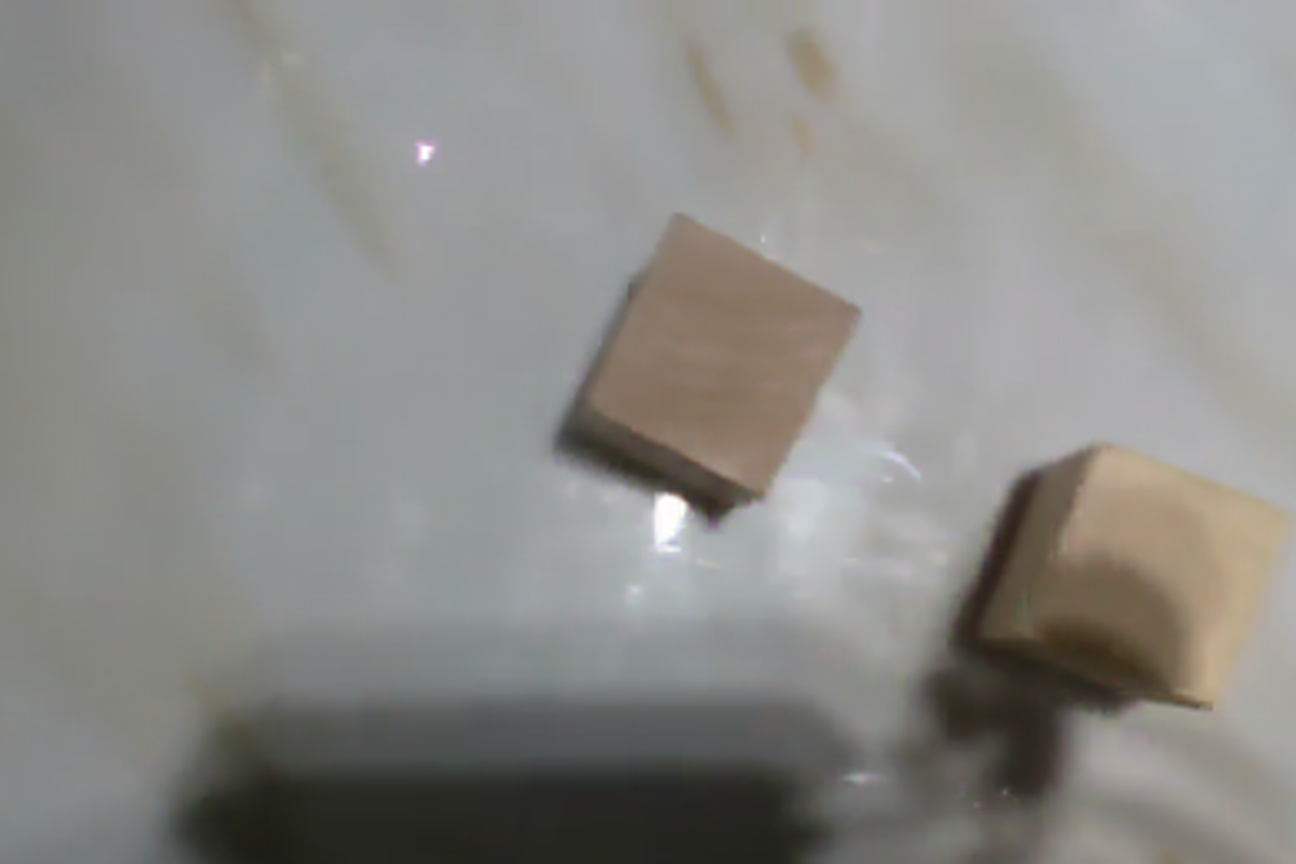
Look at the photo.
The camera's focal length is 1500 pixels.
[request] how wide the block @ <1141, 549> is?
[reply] Best guess: 36 millimetres.
